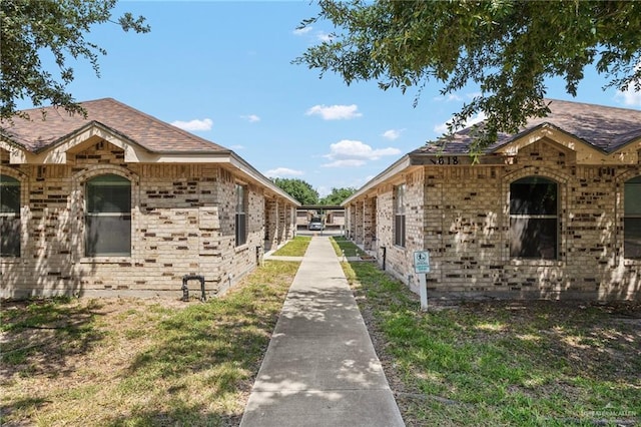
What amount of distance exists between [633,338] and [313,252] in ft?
44.7

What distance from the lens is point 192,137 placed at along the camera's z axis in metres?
7.73

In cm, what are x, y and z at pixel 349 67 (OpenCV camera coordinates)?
(52, -267, 637)

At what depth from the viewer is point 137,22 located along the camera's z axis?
6.72m

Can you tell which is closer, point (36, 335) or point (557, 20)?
point (557, 20)

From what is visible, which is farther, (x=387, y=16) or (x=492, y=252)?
(x=492, y=252)

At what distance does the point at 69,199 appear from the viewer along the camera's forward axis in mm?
7535

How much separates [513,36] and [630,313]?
573 cm

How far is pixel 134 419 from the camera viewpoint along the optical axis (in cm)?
308

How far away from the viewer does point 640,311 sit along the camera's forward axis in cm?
679

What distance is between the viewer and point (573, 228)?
7.53m

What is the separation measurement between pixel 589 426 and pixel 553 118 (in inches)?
323

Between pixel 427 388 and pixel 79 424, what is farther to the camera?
pixel 427 388

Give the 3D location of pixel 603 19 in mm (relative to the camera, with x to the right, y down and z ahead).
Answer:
(2810, -1925, 3455)

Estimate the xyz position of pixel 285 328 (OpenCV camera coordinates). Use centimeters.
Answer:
(-57, 188, 570)

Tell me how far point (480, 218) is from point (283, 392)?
5.76 meters

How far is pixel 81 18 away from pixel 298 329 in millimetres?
6415

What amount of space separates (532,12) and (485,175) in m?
3.95

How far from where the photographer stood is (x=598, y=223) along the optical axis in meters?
7.54

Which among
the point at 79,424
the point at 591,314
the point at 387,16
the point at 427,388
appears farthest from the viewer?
the point at 591,314

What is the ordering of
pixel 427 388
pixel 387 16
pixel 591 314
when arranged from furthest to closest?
pixel 591 314, pixel 387 16, pixel 427 388

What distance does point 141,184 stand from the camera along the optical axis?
7457mm

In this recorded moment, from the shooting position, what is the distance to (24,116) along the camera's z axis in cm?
600
